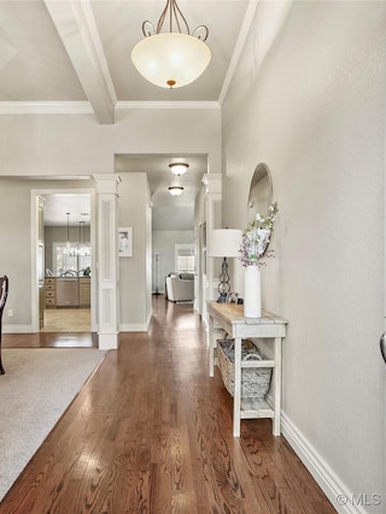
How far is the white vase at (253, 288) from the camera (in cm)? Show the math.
Edges: (252, 264), (252, 318)
Actual size ≈ 36.5 cm
Size in pixels = 318 - 264 = 54 px
Focal length ≈ 370 px
Depth = focal length · actual size / size in pixels = 370 · 36.5 / 54 = 250.1 cm
